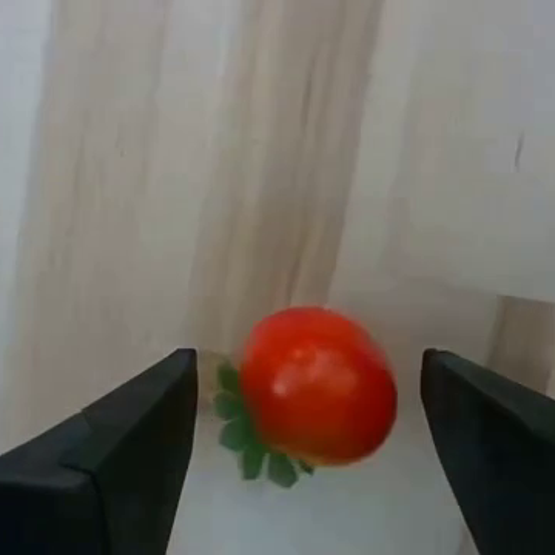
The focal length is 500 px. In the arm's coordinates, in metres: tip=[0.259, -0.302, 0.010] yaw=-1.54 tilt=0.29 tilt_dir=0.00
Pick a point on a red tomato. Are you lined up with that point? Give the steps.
Red tomato: at (318, 384)
Where the gripper would land: (312, 369)
Error right in the picture ≈ -0.001 m
Error up in the picture ≈ 0.001 m
Picture right, in the arm's axes = (cos(yaw), sin(yaw)) = (cos(-1.54), sin(-1.54)) = (0.031, -1.000)
Picture up, in the arm's axes = (-sin(yaw), cos(yaw)) = (1.000, 0.031)
Move = error right * picture right + error up * picture up = -0.001 * (0.031, -1.000) + 0.001 * (1.000, 0.031) = (0.001, 0.001) m
Goal = tip + move = (0.259, -0.302) + (0.001, 0.001) = (0.260, -0.301) m
Distance to move = sqrt(0.001^2 + 0.001^2) = 0.001 m
Lined up (within 0.02 m)? 0.001 < 0.02, so yes
